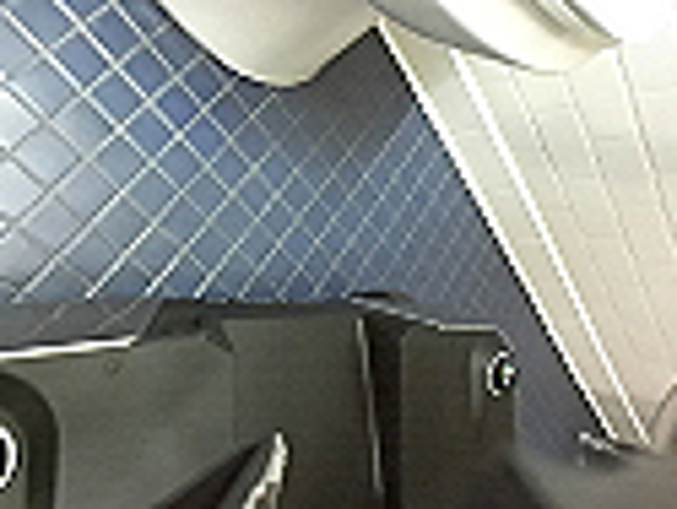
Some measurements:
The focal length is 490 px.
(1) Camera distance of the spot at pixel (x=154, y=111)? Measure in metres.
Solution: about 0.610 m
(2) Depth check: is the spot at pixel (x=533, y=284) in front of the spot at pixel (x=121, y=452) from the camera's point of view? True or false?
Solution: false
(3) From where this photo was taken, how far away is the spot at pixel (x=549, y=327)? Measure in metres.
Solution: about 1.300 m
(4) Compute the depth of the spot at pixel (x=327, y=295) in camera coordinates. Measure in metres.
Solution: about 0.791 m
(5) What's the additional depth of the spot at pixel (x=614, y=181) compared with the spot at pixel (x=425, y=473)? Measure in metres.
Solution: about 0.335 m
